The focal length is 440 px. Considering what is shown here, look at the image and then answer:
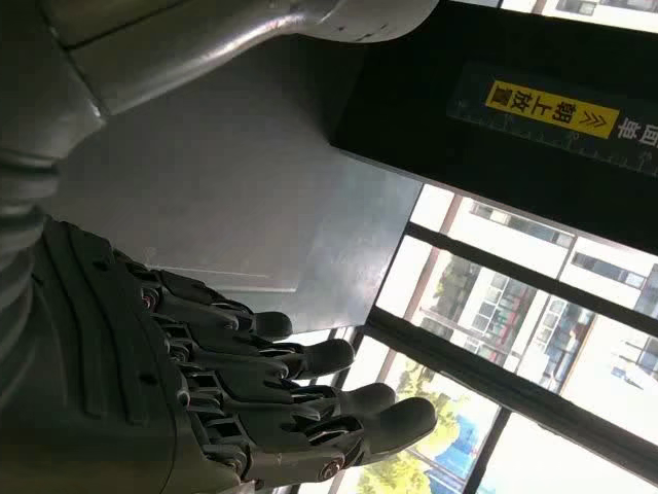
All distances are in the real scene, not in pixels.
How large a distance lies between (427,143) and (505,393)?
248.0 cm

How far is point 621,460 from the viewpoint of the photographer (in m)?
2.234

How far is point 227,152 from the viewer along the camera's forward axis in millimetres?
321

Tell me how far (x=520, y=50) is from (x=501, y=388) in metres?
2.507

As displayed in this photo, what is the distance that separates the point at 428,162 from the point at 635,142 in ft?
0.506

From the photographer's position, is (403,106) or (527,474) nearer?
(403,106)

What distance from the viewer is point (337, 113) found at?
41.9 cm

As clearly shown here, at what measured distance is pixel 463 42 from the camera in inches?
14.97

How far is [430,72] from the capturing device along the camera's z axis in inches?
15.38

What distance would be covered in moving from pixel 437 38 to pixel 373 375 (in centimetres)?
263.5

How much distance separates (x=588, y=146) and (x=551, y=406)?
2535mm

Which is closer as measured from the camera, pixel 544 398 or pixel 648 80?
pixel 648 80

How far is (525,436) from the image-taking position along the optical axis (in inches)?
95.08

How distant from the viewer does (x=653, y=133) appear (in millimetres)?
314

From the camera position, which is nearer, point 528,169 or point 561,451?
point 528,169

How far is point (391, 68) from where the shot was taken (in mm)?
407

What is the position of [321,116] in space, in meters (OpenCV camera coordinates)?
(-0.007, -0.117, 0.401)

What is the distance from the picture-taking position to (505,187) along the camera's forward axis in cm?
35.6

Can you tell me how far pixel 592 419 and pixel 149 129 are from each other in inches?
109.48

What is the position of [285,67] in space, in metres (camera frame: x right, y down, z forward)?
(-0.033, -0.135, 0.334)

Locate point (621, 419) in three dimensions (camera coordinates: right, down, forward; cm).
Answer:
(158.9, 93.7, 233.6)
